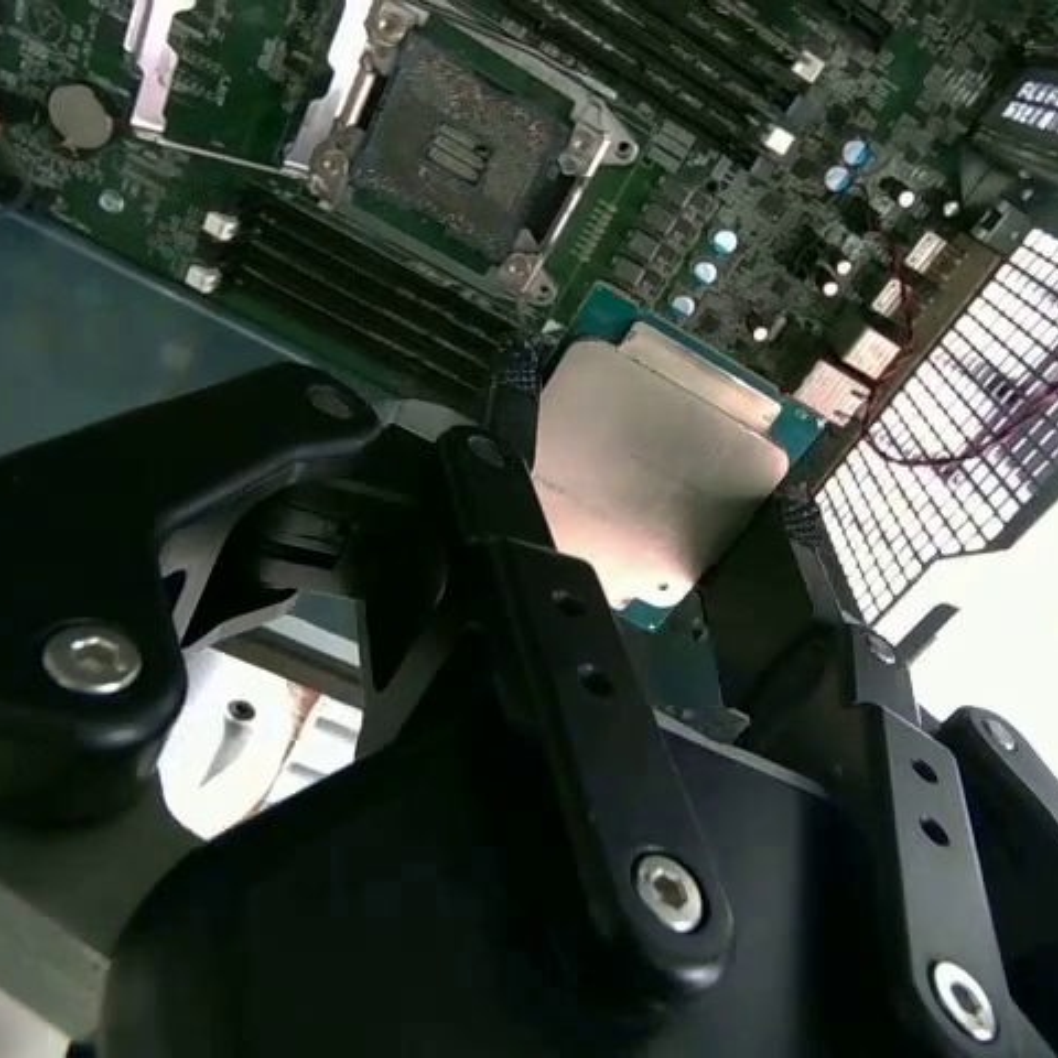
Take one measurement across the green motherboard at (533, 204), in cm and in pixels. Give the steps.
True size ≈ 31.5 cm
Endpoints: (42, 204), (955, 204)
Size in the image = 955 - 42 = 913 px
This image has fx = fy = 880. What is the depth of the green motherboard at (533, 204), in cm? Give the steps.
Distance = focal length * true size / size in the image = 880 * 31.5 / 913 = 30.4 cm
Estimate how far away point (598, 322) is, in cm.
13.4
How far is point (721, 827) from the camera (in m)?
0.08
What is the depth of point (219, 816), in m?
0.44
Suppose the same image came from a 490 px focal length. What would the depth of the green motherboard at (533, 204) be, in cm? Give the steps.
Distance = focal length * true size / size in the image = 490 * 31.5 / 913 = 16.9 cm
